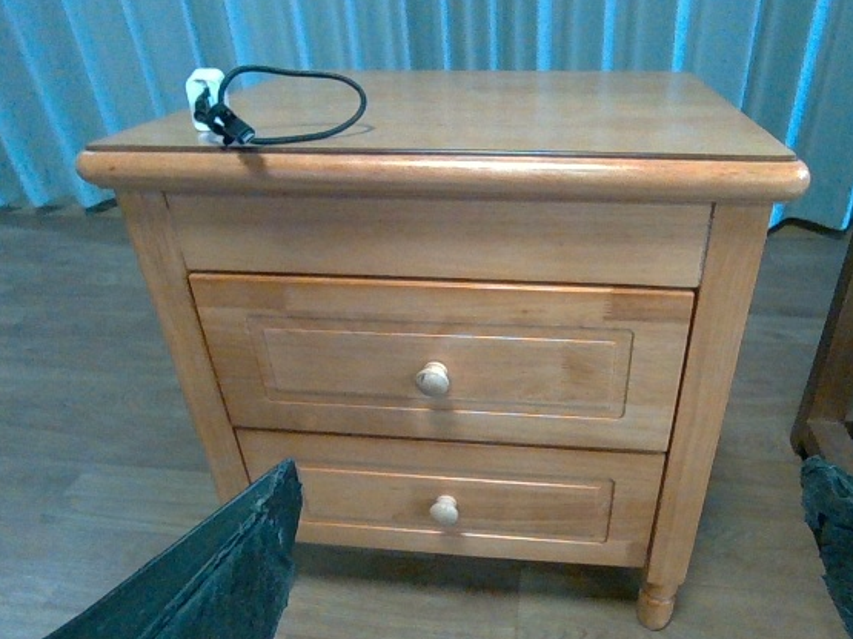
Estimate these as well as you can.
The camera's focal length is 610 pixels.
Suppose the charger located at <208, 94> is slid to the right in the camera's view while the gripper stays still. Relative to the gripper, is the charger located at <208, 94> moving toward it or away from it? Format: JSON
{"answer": "toward it"}
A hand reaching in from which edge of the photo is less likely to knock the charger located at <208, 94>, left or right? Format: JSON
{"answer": "right"}
